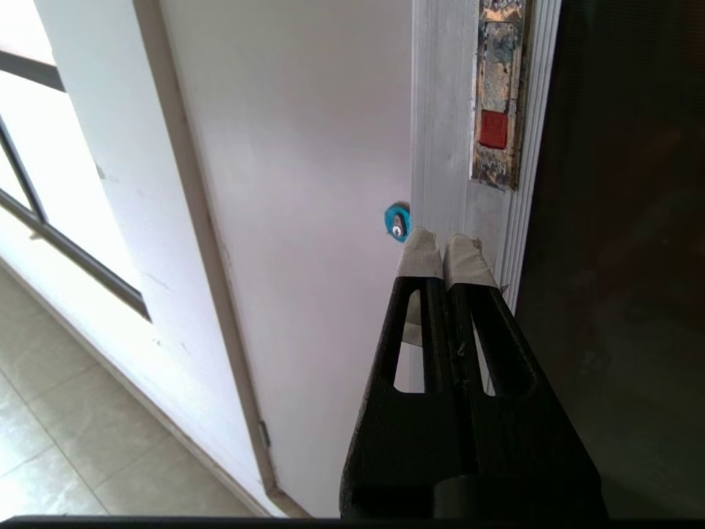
Can you tell me which is farther away, the surface at <90, 267> or the round blue lock at <396, 220>? The surface at <90, 267>
What's the z-distance of the surface at <434, 135> from the camera in millimetres? 212 mm
Less than 3000 mm from the camera: is that where the surface at <168, 391> is? (Y/N) Y
Tell me how far into the scene the surface at <256, 423> sits, measured from the camera. Use millimetres. 1263 mm
Depth of the surface at <27, 180> from the viewer in millimetres? 2095 mm
What's the distance between the surface at <352, 317> and the round blue lock at <396, 220> in millimetres? 232 mm
How much is the distance from the surface at <27, 180> to the surface at <168, 391> in millimetres? 1138 mm
